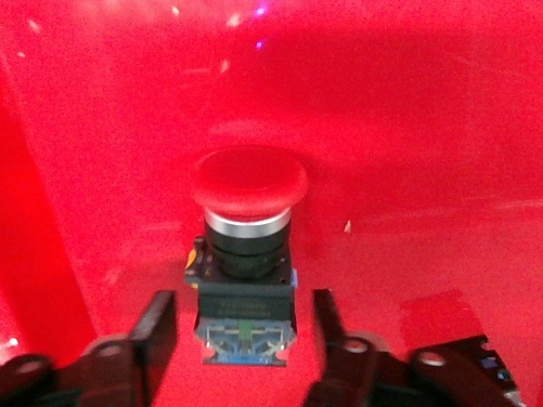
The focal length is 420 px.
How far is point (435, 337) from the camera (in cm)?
18.8
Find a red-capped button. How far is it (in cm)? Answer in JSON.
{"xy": [254, 182], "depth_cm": 14.0}
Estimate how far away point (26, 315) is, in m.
0.158
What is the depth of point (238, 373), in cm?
19.9
